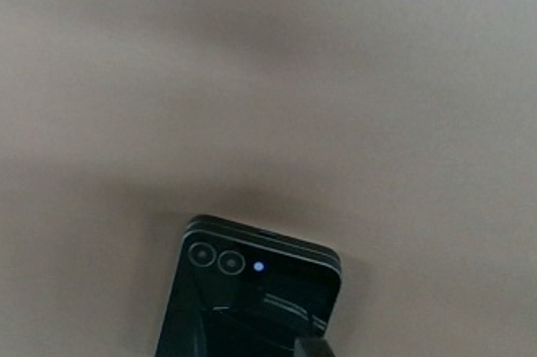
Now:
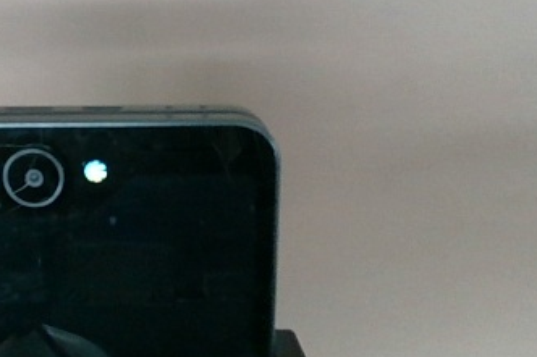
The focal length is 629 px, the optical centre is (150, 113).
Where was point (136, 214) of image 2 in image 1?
moved
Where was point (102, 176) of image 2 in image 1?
moved
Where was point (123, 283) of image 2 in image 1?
moved
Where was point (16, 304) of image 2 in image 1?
moved
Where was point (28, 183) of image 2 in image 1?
moved
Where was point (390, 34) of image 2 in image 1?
out of view
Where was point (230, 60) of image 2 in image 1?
[528, 240]
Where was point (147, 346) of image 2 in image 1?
moved
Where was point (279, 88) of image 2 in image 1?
out of view
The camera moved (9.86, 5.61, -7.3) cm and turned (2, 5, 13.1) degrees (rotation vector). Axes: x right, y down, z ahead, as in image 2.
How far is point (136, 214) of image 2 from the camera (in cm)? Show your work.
Same point in image 1: it moved, so can't triangulate
Estimated depth ≈ 12.6 cm
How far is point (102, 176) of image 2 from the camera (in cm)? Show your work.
Same point in image 1: it moved, so can't triangulate
Estimated depth ≈ 12.4 cm
